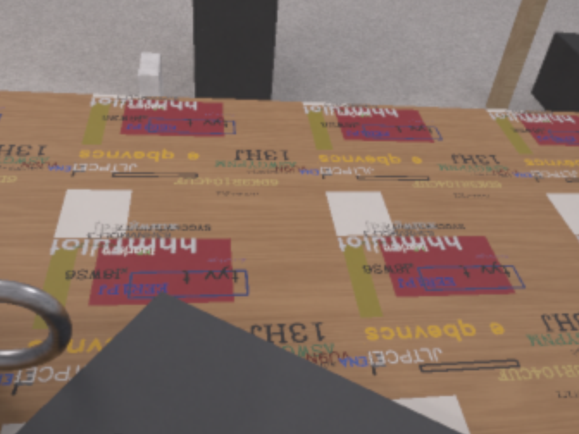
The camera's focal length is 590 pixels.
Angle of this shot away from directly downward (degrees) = 51
